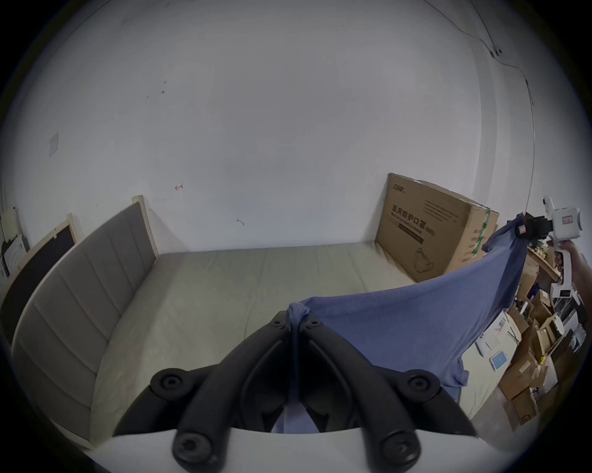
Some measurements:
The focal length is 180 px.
- Can you tell me which is farther away, the surface at 154,237 or the surface at 166,339?
= surface at 154,237
- Which is the more distant of the surface at 239,127 and the surface at 185,213?
= surface at 185,213
- Could you estimate how far the surface at 419,234 is from the camera, in cm?
= 79.8
- Camera-to-surface at 411,205 range, in cm?
= 85.0
- Judging from the image, how far is the surface at 154,237 from the surface at 166,339, in cm?
= 70.4
- Estimate the true distance between the surface at 298,133 and the surface at 419,234. Give it in cm.
= 83.4
- Under 130 centimetres from the camera, the surface at 298,133?
= Yes
- how far is it the surface at 239,127 to the surface at 411,205
Give it in cm.
= 100.8
